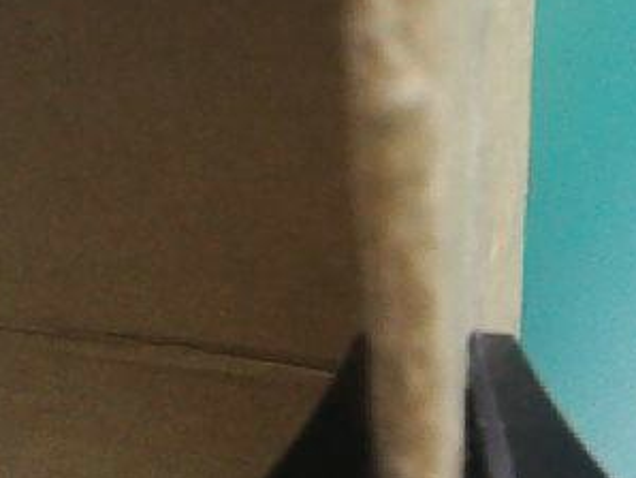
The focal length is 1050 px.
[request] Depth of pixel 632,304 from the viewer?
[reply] About 228 mm
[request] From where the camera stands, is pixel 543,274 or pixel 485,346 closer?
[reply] Pixel 485,346
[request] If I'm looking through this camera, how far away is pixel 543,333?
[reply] About 228 mm
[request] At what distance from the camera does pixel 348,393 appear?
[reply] About 103 mm
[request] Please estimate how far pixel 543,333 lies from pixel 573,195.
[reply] About 35 mm
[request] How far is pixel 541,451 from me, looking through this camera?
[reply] About 92 mm
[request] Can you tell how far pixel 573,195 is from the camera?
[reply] About 242 mm
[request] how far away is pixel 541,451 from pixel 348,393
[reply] About 20 mm
